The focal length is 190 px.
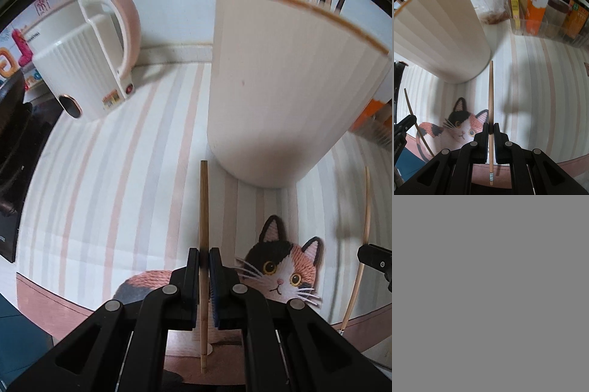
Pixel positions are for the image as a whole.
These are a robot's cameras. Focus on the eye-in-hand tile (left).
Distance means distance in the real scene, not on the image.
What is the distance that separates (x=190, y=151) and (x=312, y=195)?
181 millimetres

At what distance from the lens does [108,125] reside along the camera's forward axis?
27.8cm

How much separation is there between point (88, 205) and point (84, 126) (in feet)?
0.53

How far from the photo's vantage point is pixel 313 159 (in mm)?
158

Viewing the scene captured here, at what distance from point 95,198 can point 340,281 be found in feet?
1.21

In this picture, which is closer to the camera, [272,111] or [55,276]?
[272,111]

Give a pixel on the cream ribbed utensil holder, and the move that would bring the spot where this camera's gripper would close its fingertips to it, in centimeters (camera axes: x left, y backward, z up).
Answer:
(276, 90), offset (-4.7, 3.0, 11.0)

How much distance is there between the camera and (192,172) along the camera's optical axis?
0.787 ft

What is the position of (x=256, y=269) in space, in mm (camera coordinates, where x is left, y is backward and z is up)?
(-70, -197, -86)

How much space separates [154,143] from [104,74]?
0.15 metres

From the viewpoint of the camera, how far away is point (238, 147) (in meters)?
0.18

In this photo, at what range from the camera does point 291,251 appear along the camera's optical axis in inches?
7.91

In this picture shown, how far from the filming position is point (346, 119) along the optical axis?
99 mm

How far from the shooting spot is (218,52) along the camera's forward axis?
0.360 feet

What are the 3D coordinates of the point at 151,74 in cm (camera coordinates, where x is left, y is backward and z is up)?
(9.4, -31.9, 25.4)

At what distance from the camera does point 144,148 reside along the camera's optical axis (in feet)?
0.84

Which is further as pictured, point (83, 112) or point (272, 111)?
point (83, 112)

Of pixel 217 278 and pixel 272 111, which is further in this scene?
pixel 272 111
